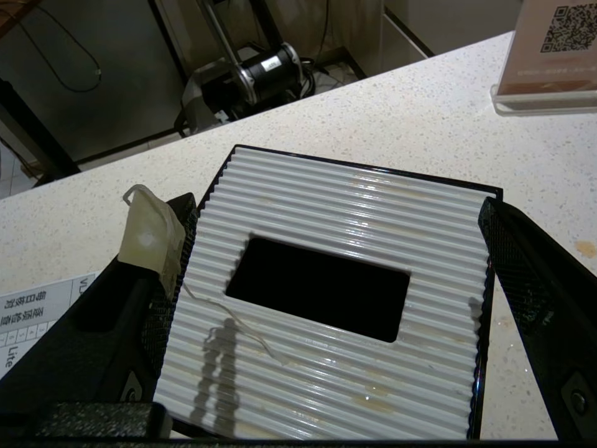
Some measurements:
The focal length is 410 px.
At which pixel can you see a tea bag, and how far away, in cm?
(151, 233), 10 cm
